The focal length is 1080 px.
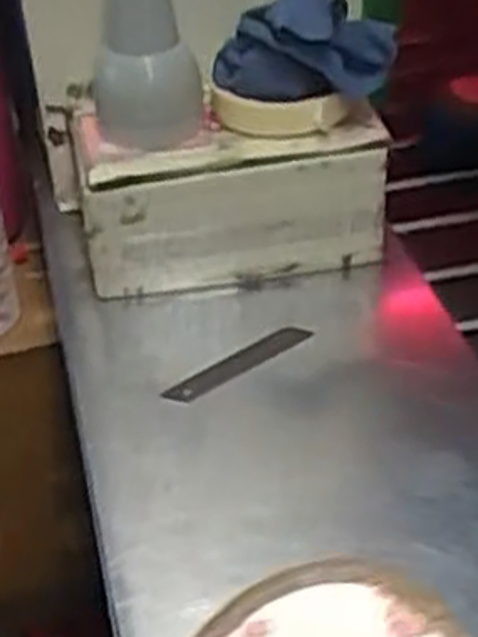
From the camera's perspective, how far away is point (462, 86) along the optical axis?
0.912 metres

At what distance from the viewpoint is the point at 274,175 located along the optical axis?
67.8cm

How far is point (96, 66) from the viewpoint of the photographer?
700 mm

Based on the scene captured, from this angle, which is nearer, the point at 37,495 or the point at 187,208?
the point at 187,208

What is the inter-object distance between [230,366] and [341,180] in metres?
0.139

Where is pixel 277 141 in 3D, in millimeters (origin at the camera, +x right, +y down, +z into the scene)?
(23, -108, 676)

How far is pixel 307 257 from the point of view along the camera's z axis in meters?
0.715

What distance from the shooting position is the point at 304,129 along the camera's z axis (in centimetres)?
67.4

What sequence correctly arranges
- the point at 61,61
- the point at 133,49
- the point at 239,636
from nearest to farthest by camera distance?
the point at 239,636, the point at 133,49, the point at 61,61

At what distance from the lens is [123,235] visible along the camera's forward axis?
0.672 m

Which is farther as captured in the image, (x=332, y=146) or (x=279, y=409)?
(x=279, y=409)

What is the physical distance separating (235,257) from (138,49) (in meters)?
0.141

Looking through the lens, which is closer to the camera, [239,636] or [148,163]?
[239,636]

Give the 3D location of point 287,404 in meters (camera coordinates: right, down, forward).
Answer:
(0.034, 0.061, 0.756)

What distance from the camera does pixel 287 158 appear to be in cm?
67.5

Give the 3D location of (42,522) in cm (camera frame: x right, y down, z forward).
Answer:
(-17.6, 18.2, 94.9)

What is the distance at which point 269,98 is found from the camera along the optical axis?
0.678m

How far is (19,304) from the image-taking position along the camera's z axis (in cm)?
87.1

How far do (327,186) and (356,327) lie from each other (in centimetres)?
11.3

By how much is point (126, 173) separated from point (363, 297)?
19.0cm

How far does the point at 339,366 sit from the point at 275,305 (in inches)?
2.77

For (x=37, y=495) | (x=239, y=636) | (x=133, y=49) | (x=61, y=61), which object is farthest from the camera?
(x=37, y=495)

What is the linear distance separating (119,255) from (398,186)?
313mm
